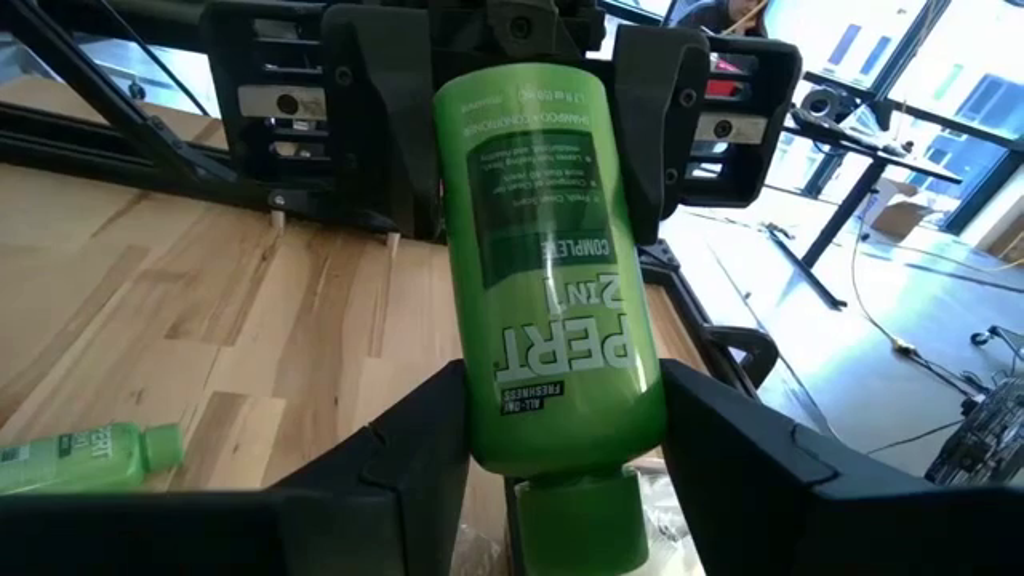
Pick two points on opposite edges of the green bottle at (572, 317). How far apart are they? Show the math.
Actual size ≈ 3.5 cm
Endpoints: (461, 330), (646, 310)
Size in pixels = √((646 - 461)² + (330 - 310)²) = 186 px
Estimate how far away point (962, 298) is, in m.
3.418
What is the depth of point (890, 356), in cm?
247.0
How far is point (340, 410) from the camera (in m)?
0.343
